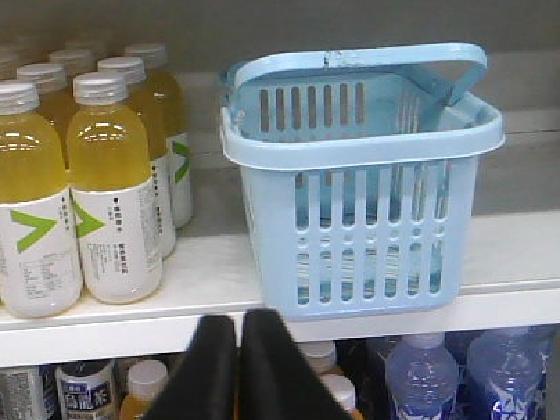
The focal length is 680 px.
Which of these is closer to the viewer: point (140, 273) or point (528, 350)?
point (140, 273)

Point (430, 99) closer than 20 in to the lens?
no

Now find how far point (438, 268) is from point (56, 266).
11.5 in

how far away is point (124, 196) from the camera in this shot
20.4 in

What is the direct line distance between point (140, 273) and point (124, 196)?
2.7 in

